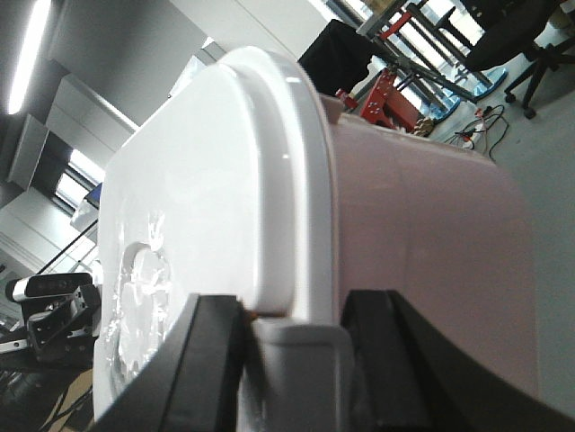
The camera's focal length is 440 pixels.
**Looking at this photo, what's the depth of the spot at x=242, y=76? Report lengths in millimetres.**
146 millimetres

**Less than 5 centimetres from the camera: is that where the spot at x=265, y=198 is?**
nope

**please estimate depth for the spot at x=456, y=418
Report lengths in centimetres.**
6.8 centimetres

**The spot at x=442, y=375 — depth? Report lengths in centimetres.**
7.7 centimetres

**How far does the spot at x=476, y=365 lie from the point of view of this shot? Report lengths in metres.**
0.081 metres

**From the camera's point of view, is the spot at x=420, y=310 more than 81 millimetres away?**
yep

